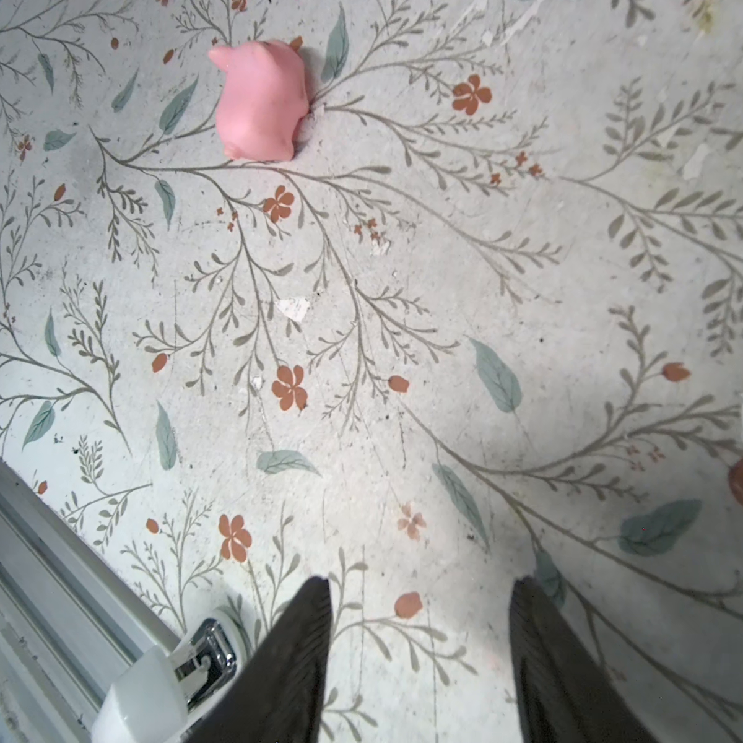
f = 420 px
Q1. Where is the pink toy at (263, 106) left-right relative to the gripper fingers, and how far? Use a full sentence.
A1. The arm's lateral step to align the jaws with the pink toy at (263, 106) is 0.057 m to the left.

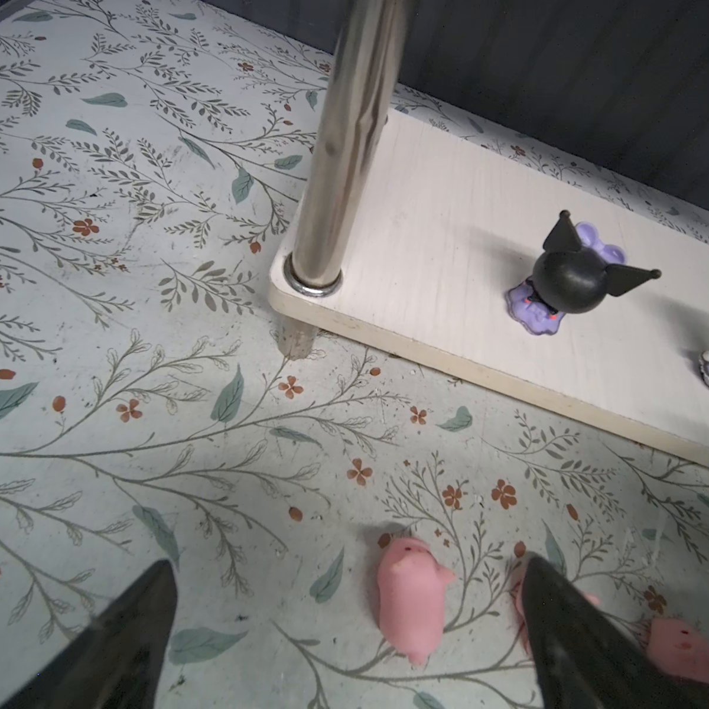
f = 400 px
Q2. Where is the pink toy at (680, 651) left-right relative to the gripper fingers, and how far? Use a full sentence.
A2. The arm's lateral step to align the jaws with the pink toy at (680, 651) is 0.172 m to the right.

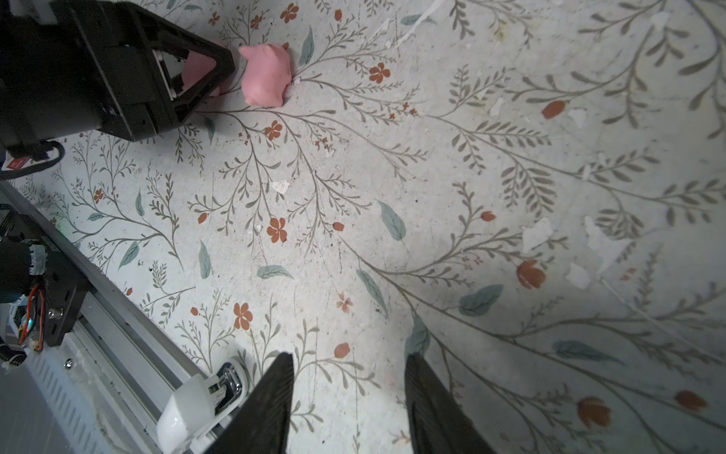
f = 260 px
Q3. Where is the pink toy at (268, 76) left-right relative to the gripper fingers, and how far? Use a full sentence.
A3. The arm's lateral step to align the jaws with the pink toy at (268, 76) is 0.055 m to the left.

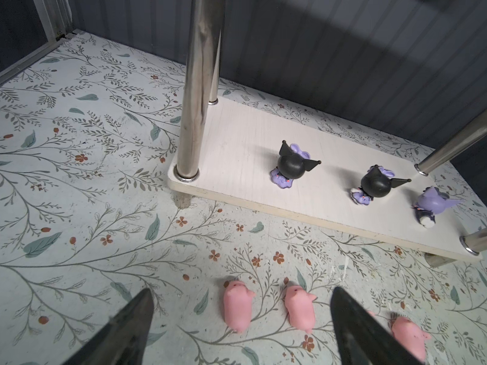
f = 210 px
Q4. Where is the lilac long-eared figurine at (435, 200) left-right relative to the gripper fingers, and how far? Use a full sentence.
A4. The arm's lateral step to align the jaws with the lilac long-eared figurine at (435, 200) is 0.304 m to the right.

